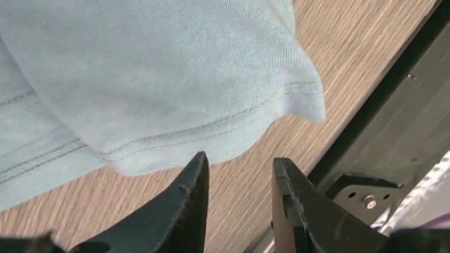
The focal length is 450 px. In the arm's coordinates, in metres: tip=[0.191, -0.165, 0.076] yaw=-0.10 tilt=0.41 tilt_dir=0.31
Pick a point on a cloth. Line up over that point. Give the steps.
Cloth: pixel (90, 16)
Spot straight below the gripper: (188, 57)
Gap right in the picture ≈ -0.036 m
Gap up in the picture ≈ 0.028 m
Picture right, in the arm's axes = (cos(yaw), sin(yaw)) = (cos(-0.10), sin(-0.10)) = (0.995, -0.100)
Picture up, in the arm's axes = (-sin(yaw), cos(yaw)) = (0.100, 0.995)
Move = gap right × picture right + gap up × picture up = -0.036 × (0.995, -0.100) + 0.028 × (0.100, 0.995) = (-0.033, 0.031) m
Goal = tip + move = (0.191, -0.165) + (-0.033, 0.031) = (0.158, -0.134) m
Distance to move = √((-0.033)² + 0.031²) = 0.045 m
Lined up before moving (within 0.02 m)? 0.045 ≥ 0.02, so no
